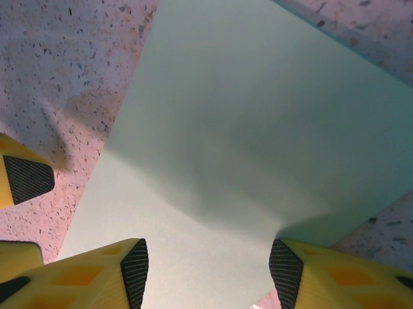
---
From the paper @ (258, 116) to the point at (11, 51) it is 5.7in.
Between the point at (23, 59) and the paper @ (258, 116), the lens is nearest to the paper @ (258, 116).
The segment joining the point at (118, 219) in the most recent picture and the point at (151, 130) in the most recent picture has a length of 2.2in.
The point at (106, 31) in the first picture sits 4.0in from the camera.
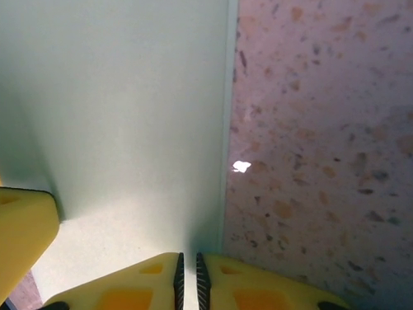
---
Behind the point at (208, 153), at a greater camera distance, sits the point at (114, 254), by 1.5in.
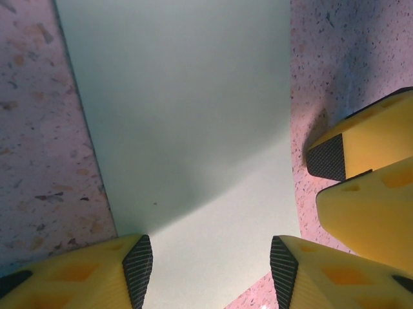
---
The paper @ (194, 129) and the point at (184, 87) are 0.6in apart.
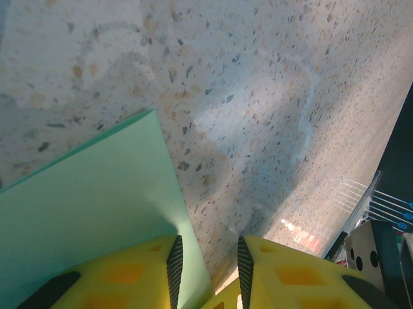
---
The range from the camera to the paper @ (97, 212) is 2.6in.
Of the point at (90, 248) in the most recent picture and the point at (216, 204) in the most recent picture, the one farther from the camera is the point at (216, 204) in the most recent picture.
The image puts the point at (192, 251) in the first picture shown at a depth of 4.5in.
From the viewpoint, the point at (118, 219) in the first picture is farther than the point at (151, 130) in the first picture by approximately 1.1in.
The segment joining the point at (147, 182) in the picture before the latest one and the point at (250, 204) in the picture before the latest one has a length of 2.3in.
